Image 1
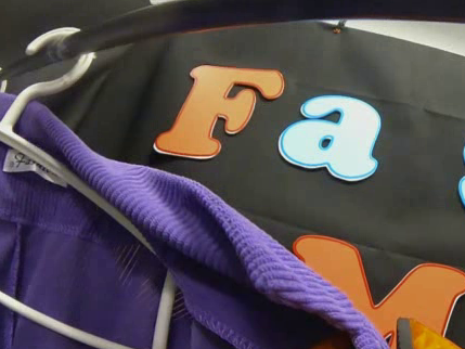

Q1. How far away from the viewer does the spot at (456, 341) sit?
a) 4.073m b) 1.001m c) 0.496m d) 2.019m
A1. c

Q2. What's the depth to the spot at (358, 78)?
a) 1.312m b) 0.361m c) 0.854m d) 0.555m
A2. c

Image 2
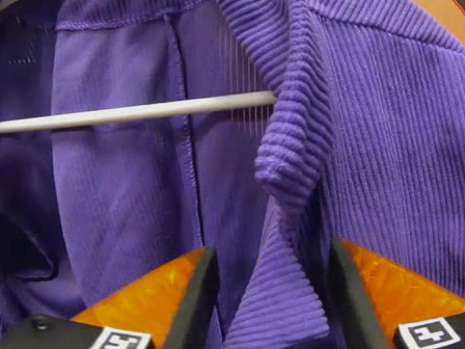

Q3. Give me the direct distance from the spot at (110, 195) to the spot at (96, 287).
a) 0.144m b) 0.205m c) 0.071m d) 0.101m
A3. c

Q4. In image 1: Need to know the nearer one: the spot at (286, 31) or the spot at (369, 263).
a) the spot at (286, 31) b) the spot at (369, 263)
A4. b

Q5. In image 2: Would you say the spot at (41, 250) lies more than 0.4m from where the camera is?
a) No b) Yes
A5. a

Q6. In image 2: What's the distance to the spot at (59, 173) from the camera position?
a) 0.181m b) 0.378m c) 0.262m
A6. a

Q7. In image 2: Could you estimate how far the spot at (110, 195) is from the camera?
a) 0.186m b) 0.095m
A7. a

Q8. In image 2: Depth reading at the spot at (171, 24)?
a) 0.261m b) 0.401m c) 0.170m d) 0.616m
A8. c

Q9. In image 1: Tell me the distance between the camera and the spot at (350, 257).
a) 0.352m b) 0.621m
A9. b

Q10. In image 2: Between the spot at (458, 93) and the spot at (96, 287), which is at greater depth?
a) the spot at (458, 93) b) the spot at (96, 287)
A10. b

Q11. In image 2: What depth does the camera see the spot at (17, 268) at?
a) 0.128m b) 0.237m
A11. b

